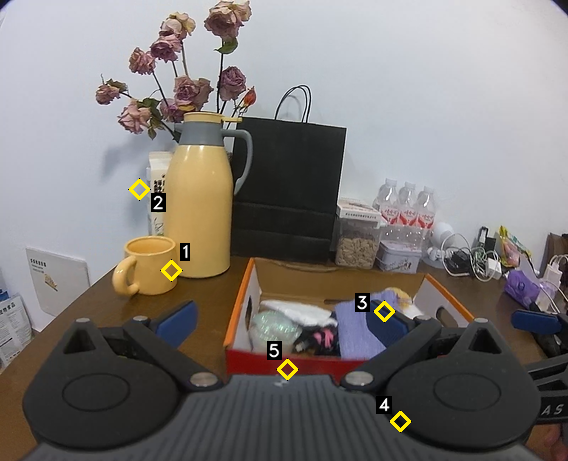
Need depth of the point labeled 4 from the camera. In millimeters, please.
42 mm
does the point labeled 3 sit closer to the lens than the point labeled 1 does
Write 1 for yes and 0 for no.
1
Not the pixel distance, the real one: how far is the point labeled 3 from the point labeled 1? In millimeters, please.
397 mm
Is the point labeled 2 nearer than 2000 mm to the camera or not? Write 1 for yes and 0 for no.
1
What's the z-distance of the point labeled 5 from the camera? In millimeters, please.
226 mm
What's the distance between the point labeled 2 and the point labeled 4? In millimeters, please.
821 mm
